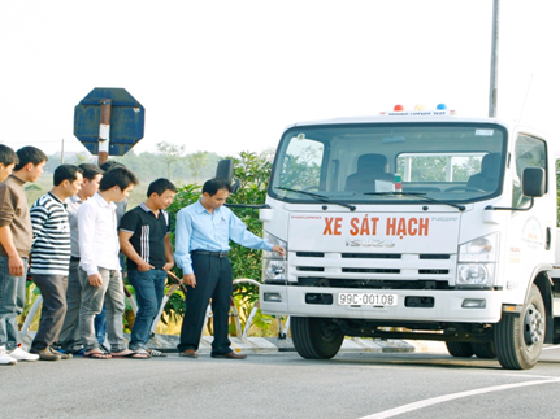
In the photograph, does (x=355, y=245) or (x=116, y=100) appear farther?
(x=116, y=100)

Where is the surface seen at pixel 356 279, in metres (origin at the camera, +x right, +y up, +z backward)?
(0.73, -0.67, -9.50)

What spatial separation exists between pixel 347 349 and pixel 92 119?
504 centimetres

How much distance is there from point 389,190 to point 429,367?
1885 millimetres

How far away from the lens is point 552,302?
419 inches

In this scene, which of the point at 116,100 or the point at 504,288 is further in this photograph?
the point at 116,100

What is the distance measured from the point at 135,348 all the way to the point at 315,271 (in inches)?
76.4

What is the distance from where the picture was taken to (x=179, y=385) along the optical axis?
7.45 m

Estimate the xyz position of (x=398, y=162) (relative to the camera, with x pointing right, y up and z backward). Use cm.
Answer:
(116, 46, -977)

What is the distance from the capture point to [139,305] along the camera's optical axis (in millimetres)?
10043

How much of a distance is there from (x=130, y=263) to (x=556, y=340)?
4.85 m

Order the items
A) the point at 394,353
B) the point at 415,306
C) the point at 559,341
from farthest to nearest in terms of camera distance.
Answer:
the point at 394,353 → the point at 559,341 → the point at 415,306

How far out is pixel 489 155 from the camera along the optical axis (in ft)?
31.1

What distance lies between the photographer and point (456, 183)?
9.49 meters

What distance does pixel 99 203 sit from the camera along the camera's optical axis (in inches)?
371

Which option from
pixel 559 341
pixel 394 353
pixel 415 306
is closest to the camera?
pixel 415 306

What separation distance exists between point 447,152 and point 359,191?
0.95m

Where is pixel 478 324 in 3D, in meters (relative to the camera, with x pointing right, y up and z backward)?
(1.96, -1.14, -9.77)

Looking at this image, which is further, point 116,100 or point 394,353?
point 394,353

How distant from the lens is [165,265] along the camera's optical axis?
33.5ft

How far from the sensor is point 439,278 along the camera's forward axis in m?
9.19

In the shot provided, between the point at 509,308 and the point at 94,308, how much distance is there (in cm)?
389

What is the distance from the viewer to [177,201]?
14933 millimetres
